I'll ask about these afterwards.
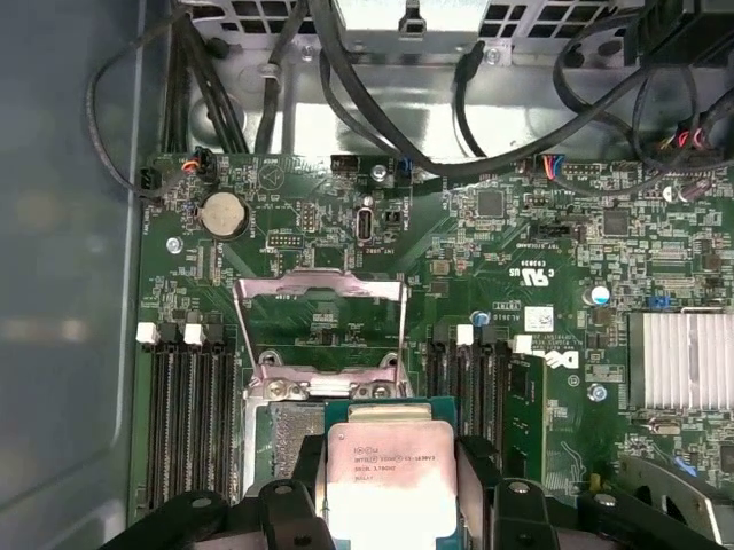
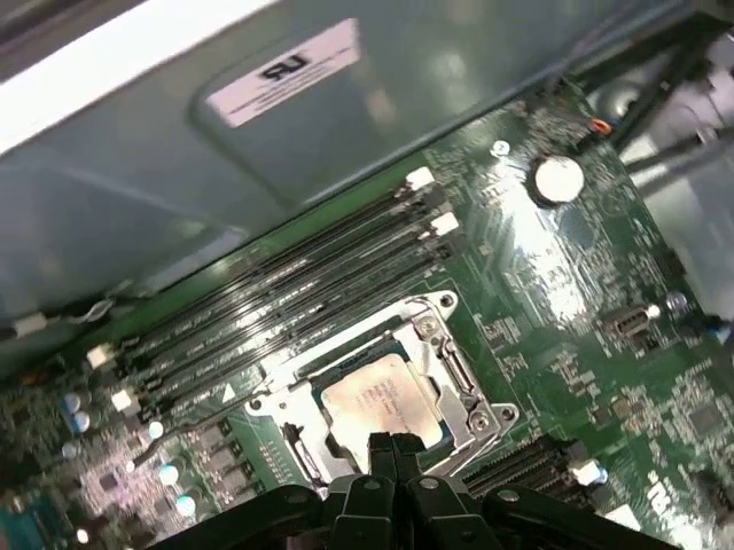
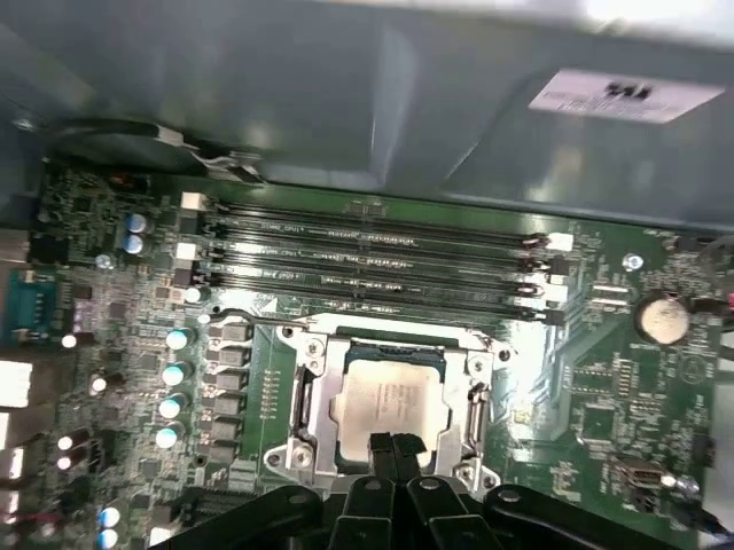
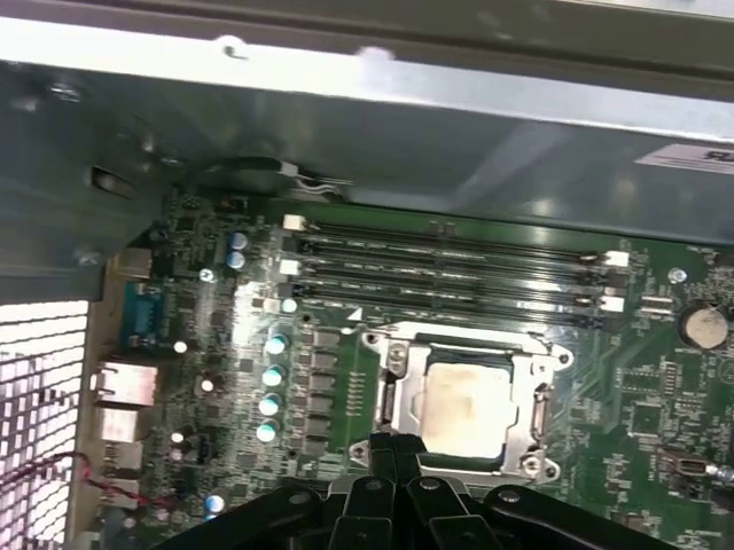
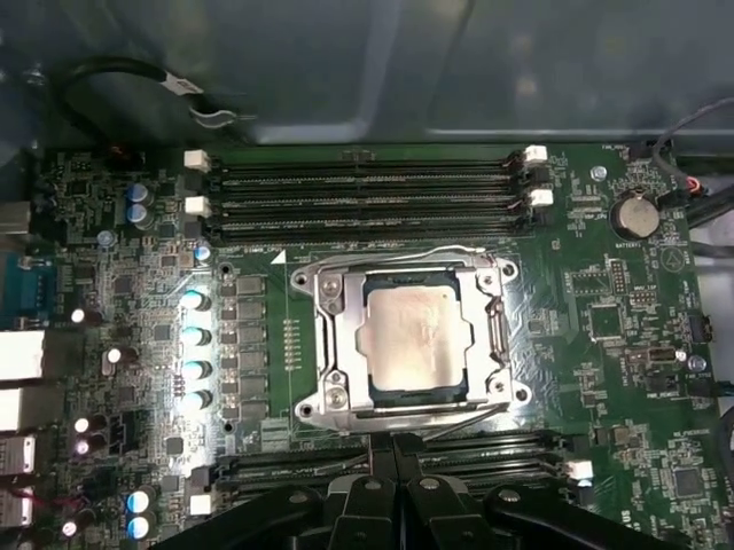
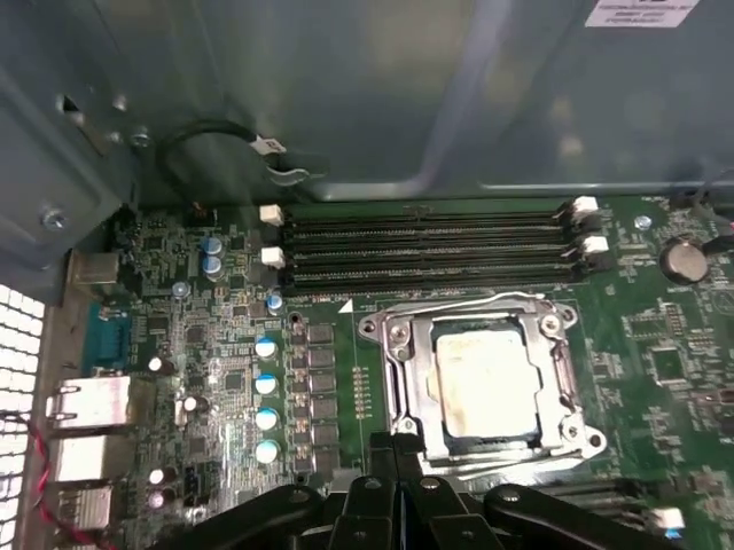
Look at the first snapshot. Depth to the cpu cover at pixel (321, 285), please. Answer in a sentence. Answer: Its depth is about 202 mm.
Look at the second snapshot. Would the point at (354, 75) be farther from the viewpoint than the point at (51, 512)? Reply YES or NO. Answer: NO
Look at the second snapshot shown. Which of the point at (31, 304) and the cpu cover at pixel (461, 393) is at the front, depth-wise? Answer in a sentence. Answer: I'd say the point at (31, 304).
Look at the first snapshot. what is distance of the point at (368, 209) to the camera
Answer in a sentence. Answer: The camera is 198 mm from the point at (368, 209).
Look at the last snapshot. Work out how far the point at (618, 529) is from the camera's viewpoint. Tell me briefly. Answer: 93 mm, roughly.
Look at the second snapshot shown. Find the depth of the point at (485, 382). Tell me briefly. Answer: Depth: 197 mm.
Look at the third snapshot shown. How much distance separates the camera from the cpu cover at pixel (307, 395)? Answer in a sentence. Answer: Its depth is about 192 mm.
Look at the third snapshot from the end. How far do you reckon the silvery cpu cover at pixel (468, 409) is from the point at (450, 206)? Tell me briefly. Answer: 95 mm or so.
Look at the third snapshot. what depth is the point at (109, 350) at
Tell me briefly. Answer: Looks like 196 mm.
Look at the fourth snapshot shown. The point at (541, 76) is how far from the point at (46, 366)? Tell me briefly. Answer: 180 mm or so.
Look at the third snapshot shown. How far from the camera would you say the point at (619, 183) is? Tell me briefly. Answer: 146 mm from the camera.
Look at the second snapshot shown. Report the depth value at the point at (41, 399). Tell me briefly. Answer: 200 mm.
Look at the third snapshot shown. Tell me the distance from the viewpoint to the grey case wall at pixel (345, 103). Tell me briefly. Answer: About 112 mm from the camera.
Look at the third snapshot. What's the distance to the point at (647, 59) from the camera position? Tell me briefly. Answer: 74 mm, roughly.
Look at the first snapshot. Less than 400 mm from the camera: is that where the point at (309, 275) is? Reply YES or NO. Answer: YES
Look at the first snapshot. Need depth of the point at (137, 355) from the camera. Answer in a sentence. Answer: Its depth is about 207 mm.
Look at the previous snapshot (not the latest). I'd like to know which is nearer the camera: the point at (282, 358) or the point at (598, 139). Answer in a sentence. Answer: The closer one is the point at (282, 358).
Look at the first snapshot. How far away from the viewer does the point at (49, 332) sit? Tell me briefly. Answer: Around 157 mm.
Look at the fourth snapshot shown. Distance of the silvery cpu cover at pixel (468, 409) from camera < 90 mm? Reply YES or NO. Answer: NO
